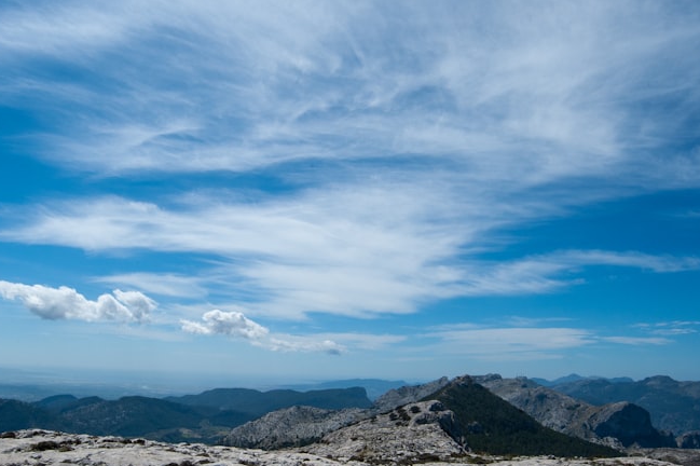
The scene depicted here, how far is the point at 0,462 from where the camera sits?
3031 cm

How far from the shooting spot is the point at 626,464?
45833 mm

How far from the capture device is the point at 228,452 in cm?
4326

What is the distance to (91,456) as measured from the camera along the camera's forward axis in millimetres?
33230

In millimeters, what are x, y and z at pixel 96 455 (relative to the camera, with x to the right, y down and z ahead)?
(-19436, 17170, 33887)

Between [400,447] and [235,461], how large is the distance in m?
48.4

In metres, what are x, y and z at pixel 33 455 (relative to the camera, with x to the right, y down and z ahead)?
(-24.04, 17.04, 33.00)

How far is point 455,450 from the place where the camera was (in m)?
76.6

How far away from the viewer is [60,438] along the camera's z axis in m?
41.9

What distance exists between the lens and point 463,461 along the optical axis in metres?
52.5

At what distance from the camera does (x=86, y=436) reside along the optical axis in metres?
46.2

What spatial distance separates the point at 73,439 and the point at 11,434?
6.94 metres

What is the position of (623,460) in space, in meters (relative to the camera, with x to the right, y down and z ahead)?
(26.27, 22.68, 50.71)

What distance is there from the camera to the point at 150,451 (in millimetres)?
38492
